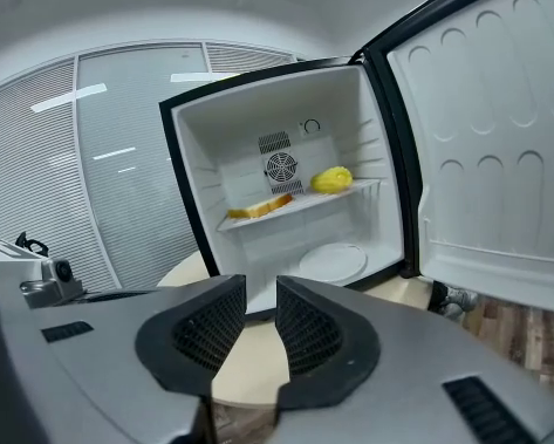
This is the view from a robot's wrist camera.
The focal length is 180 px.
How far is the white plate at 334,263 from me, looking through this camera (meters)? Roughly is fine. 0.40 meters
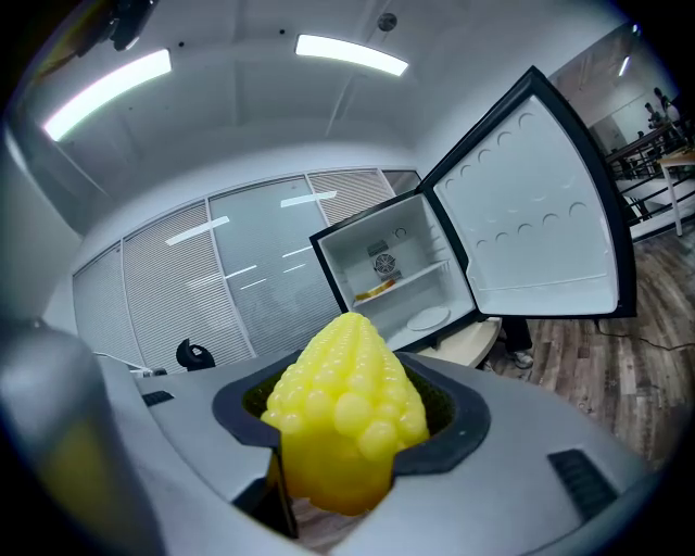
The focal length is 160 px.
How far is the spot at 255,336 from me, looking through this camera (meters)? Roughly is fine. 1.23 meters
